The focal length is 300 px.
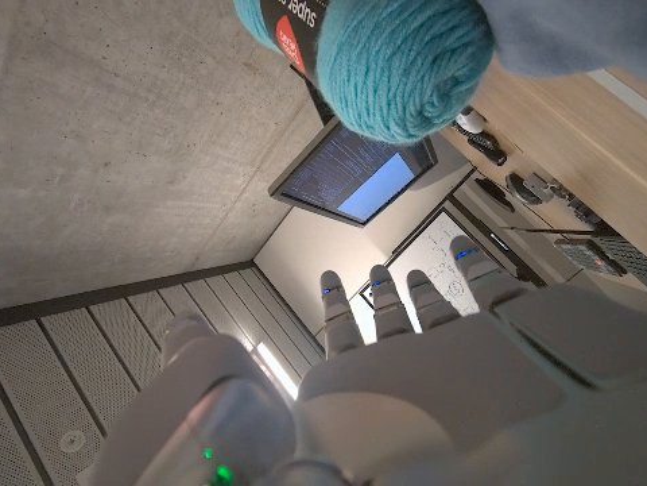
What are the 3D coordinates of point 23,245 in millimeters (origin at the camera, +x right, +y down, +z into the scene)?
(-1091, 8, 1062)

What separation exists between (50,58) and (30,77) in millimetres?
70

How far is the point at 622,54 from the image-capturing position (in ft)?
0.40

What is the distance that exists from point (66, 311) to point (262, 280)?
1398 mm

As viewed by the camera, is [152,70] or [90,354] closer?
[152,70]

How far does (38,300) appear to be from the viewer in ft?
4.13

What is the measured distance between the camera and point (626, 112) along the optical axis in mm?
272

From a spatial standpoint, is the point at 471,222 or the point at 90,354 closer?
the point at 90,354

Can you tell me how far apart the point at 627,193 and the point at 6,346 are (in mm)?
1768

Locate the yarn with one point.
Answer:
(383,61)

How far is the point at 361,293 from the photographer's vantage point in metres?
2.16

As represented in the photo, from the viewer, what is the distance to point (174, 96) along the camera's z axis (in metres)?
1.14

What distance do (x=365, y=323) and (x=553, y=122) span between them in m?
2.07

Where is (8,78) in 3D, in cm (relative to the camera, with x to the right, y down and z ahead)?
(-80.5, -38.3, 76.4)

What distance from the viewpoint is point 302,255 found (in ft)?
8.35

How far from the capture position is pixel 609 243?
714mm

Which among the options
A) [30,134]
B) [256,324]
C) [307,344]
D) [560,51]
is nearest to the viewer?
[560,51]

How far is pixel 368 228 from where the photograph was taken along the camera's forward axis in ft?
7.64
